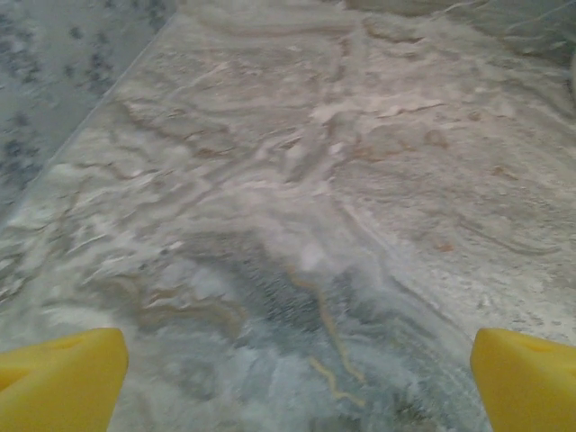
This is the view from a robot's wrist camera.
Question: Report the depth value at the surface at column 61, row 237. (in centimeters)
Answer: Roughly 20 centimeters.

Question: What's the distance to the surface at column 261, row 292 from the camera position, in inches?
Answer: It's about 7 inches away.

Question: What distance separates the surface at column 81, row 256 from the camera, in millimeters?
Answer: The depth is 190 millimeters.

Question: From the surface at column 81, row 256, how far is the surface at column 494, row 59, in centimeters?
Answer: It comes to 30 centimeters.

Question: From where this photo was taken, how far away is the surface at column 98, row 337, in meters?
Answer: I'd say 0.08 meters.

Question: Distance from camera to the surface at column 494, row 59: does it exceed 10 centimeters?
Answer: Yep

